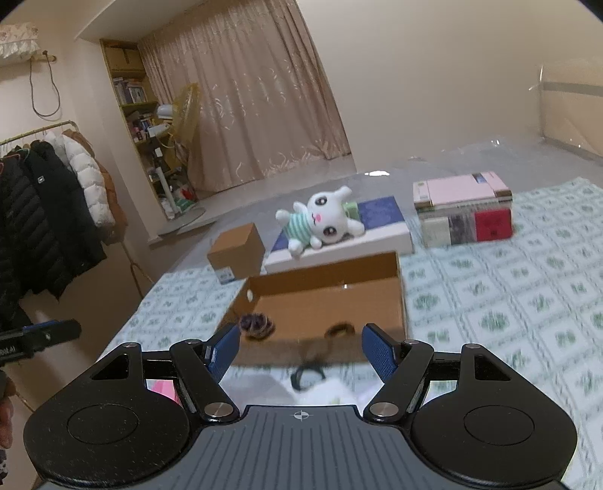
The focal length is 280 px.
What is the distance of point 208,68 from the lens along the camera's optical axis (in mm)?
1795

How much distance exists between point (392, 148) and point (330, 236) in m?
0.930

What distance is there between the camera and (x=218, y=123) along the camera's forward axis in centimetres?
204.6

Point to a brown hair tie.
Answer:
(340, 330)

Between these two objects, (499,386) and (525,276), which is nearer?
(499,386)

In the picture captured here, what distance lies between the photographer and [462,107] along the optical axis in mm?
1120

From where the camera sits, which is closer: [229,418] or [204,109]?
[229,418]

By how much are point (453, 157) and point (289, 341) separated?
3.908 ft

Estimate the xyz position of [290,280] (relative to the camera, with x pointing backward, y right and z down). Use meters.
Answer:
(-0.619, -0.022, 0.043)

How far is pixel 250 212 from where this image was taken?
1.344 metres

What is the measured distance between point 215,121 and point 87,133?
106.2cm

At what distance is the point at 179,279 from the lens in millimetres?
912

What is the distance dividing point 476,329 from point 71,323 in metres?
0.515

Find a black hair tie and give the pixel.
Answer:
(306, 371)

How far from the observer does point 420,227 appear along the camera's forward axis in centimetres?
70.1

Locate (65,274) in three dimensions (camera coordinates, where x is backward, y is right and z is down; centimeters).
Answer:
(-83.4, -93.7, 5.2)

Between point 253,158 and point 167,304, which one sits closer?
point 167,304

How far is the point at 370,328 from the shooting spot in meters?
0.122

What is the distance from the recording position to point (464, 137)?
1.195m
